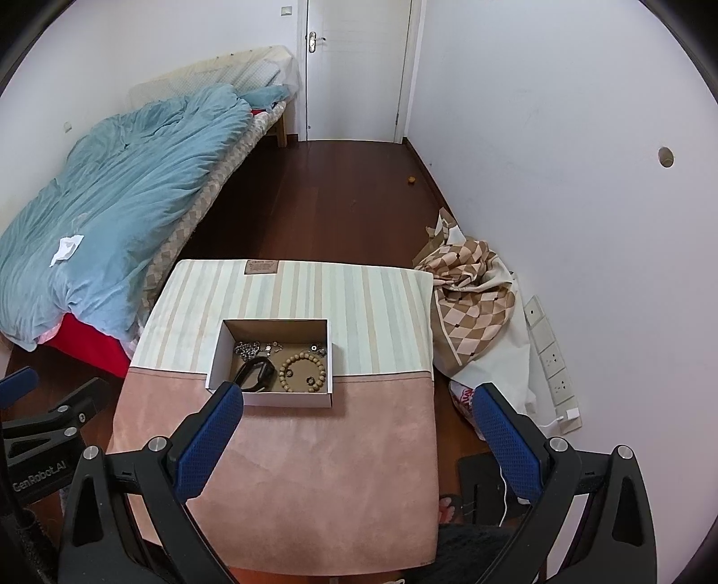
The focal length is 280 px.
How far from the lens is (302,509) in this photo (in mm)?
310

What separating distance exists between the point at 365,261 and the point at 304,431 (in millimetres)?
966

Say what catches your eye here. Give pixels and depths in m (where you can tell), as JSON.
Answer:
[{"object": "bracelet", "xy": [303, 372]}, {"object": "white door", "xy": [355, 68], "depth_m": 1.616}]

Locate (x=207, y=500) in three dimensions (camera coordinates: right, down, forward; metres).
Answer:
(-0.226, 0.294, 0.294)

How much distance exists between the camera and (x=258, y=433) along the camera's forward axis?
37.3 cm

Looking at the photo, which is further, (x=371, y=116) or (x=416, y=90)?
(x=371, y=116)

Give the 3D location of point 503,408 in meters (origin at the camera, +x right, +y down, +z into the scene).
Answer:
(0.054, 0.038, 0.087)

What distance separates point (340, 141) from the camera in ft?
7.117

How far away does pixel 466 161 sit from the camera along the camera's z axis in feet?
3.850

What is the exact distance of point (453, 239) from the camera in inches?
40.81

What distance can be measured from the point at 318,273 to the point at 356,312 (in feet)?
0.407

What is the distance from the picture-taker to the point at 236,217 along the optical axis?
1414 millimetres

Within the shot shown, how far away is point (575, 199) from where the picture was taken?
0.532 meters

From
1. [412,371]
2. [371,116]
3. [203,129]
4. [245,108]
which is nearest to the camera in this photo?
[412,371]

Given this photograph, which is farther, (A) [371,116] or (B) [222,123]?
(A) [371,116]

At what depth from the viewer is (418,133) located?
5.998 ft

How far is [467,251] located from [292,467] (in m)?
0.817

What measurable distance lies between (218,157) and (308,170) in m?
1.051
